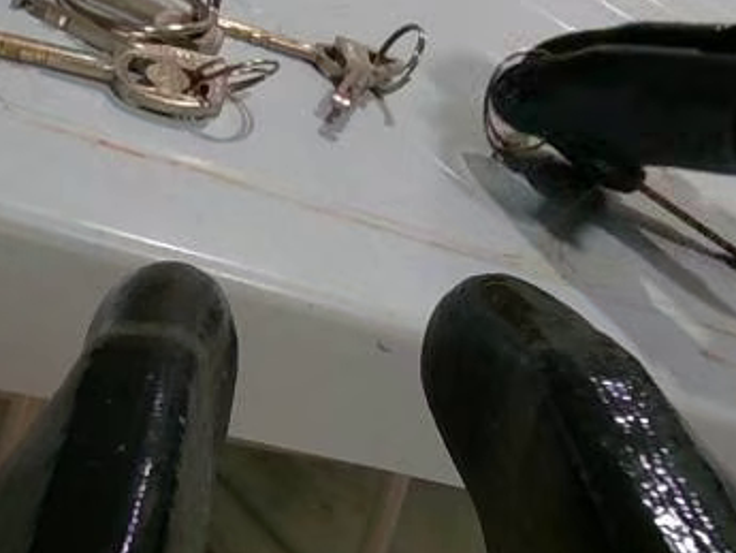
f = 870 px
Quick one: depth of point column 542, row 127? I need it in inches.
9.7 in.
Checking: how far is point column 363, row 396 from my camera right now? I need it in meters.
0.181 m.
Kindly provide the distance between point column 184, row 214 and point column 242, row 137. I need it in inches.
1.6 in.
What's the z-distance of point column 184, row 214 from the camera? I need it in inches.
6.6 in.
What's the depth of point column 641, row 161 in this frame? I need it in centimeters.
23.9 cm.
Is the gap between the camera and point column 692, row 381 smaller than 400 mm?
Yes.
